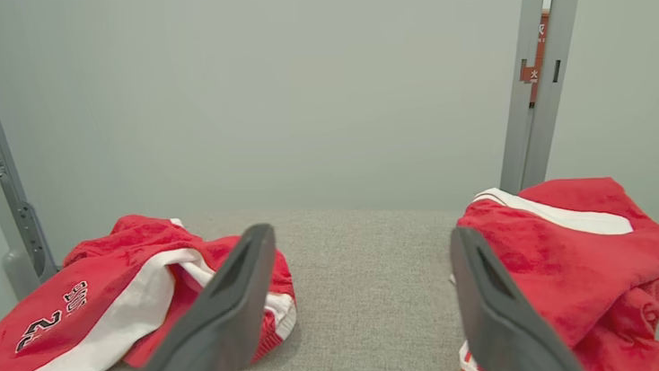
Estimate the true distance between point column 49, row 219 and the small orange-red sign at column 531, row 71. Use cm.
99 centimetres

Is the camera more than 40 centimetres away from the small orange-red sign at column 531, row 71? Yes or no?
yes

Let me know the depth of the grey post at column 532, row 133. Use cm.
74 centimetres

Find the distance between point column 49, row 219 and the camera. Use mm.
942 millimetres

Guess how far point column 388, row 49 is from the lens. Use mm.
724 millimetres

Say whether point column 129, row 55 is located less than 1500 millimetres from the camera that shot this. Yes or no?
yes

